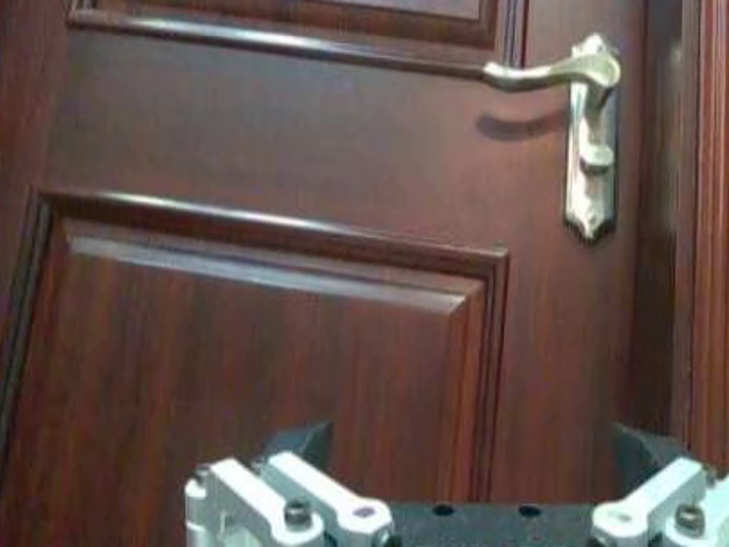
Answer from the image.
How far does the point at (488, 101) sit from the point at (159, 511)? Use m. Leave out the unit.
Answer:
0.376
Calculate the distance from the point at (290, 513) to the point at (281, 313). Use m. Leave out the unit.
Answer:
0.378
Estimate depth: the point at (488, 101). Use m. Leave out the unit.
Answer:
0.506
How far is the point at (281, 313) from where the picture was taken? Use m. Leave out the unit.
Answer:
0.508
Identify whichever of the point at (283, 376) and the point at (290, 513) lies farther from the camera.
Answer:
point at (283, 376)
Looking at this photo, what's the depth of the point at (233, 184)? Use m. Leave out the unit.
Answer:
0.527
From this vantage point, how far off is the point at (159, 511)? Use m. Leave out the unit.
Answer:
0.505
